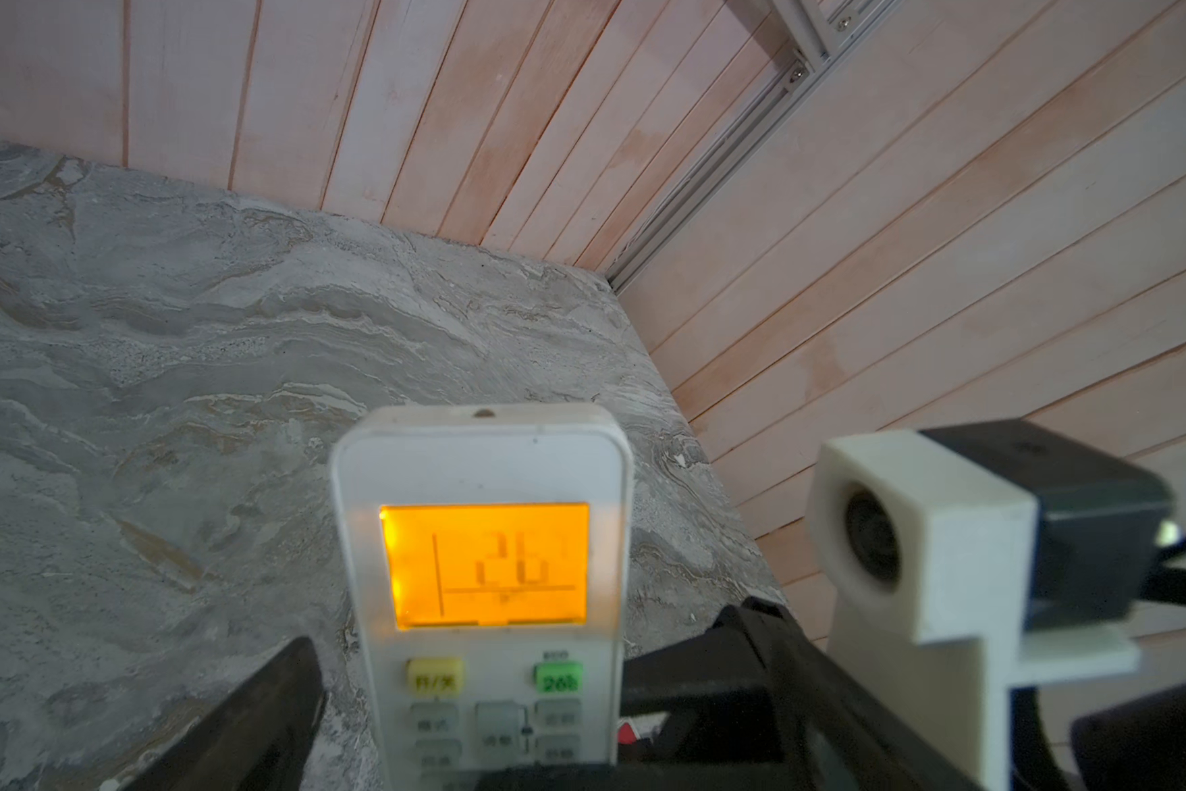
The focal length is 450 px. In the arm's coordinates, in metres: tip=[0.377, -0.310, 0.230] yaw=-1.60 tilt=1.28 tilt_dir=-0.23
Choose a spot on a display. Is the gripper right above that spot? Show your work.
Display: pixel (483, 563)
Spot straight below the gripper: (538, 661)
Gap right in the picture ≈ -0.023 m
Gap up in the picture ≈ 0.007 m
Picture right, in the arm's axes = (cos(yaw), sin(yaw)) = (cos(-1.60), sin(-1.60)) = (-0.029, -1.000)
Picture up, in the arm's axes = (-sin(yaw), cos(yaw)) = (1.000, -0.029)
Move = gap right · picture right + gap up · picture up = -0.023 · (-0.029, -1.000) + 0.007 · (1.000, -0.029) = (0.008, 0.023) m
Target = tip + move = (0.377, -0.310) + (0.008, 0.023) = (0.385, -0.287) m
Distance to move = √(0.008² + 0.023²) = 0.024 m
Lined up (within 0.02 m)? 0.024 ≥ 0.02, so no
